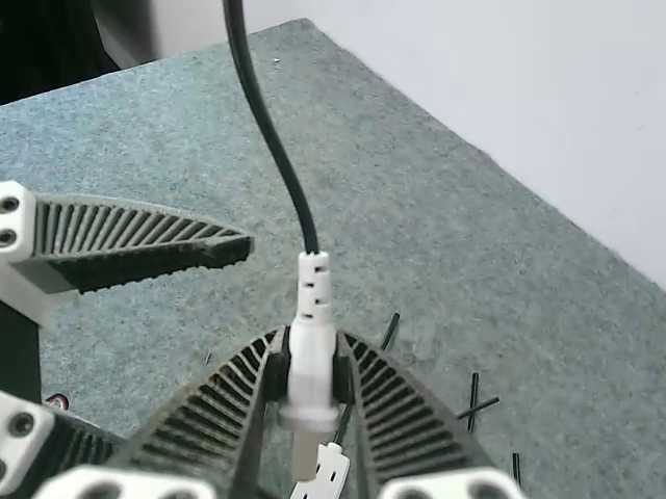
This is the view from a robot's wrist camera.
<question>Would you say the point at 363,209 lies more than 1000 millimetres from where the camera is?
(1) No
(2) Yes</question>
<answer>1</answer>
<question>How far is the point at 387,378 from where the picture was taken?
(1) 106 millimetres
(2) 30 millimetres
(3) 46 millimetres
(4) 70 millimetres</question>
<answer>1</answer>
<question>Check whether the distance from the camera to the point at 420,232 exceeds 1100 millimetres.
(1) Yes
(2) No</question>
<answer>2</answer>
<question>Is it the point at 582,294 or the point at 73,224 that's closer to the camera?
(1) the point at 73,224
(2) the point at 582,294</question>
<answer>1</answer>
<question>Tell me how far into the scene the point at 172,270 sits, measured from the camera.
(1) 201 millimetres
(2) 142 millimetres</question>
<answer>2</answer>
